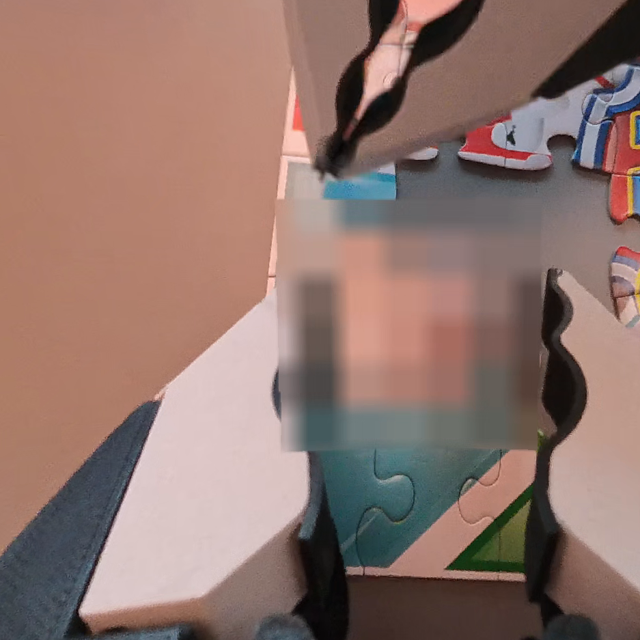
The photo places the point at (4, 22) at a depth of 19 cm.
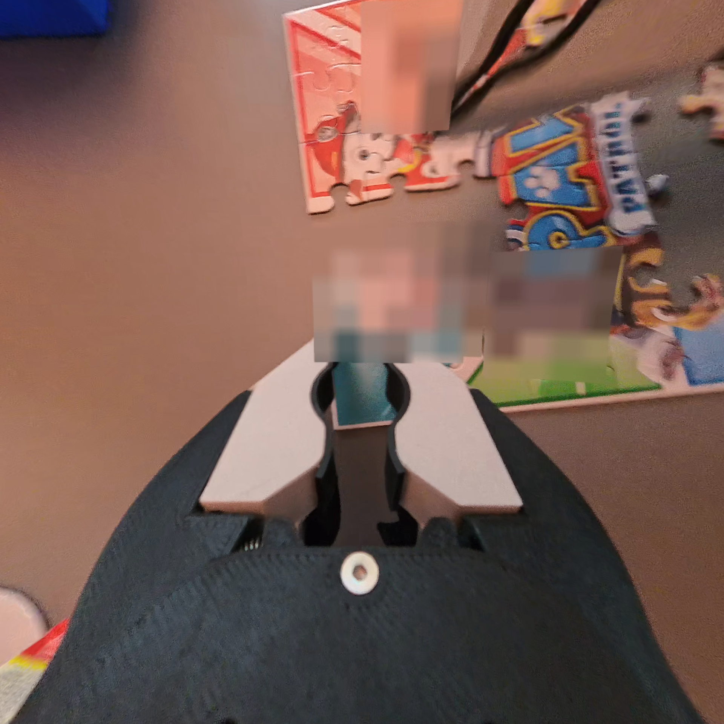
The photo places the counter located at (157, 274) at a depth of 17 cm.
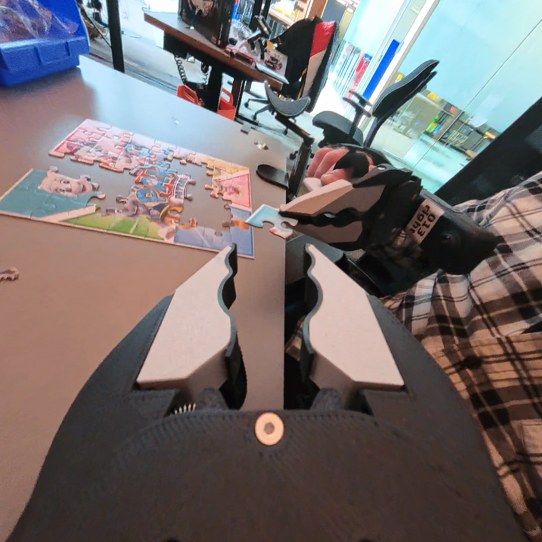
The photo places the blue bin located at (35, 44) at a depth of 34 cm.
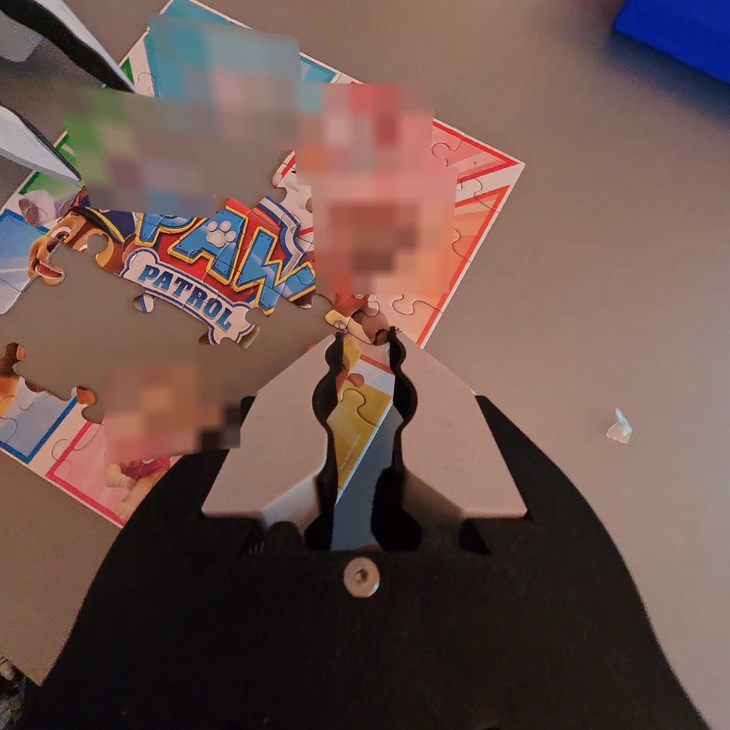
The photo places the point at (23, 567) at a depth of 14 cm.
